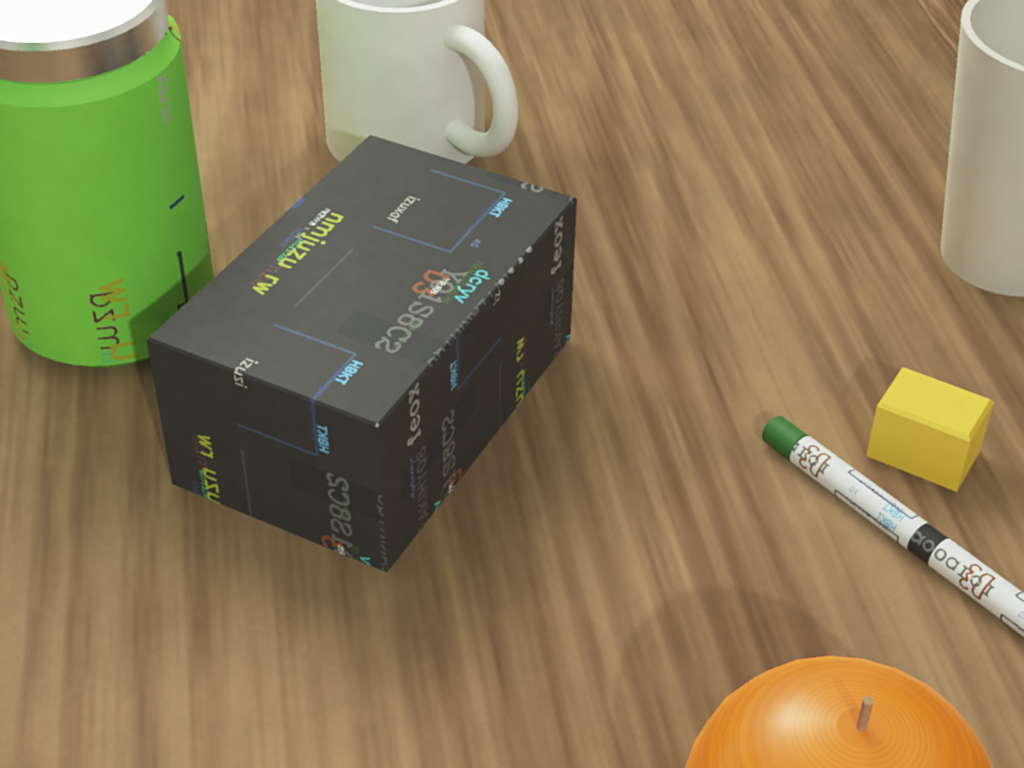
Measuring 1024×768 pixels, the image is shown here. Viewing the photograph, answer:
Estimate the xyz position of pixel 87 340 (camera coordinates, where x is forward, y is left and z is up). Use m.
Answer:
(0.568, 0.148, 0.015)

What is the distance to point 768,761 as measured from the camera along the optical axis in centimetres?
37.9

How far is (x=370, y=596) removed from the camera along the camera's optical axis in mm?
504

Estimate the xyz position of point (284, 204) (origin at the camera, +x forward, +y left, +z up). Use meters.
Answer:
(0.661, 0.092, 0.073)

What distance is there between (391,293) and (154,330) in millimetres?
106

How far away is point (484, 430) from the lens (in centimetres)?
54.8

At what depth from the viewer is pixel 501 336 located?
1.753 feet

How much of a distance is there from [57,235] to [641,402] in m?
0.207

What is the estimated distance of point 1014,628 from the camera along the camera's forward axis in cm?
49.3

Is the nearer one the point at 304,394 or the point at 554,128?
the point at 304,394

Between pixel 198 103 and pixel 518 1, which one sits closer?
pixel 198 103

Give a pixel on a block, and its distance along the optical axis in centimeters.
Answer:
(929, 428), 53.0 centimeters

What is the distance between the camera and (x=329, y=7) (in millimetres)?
637

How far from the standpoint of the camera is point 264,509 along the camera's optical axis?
20.55 inches

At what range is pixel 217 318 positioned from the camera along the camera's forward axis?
50.5cm

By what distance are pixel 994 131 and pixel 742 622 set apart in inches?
8.12

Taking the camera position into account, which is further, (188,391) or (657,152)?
(657,152)

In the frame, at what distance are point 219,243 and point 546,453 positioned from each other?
0.568 feet
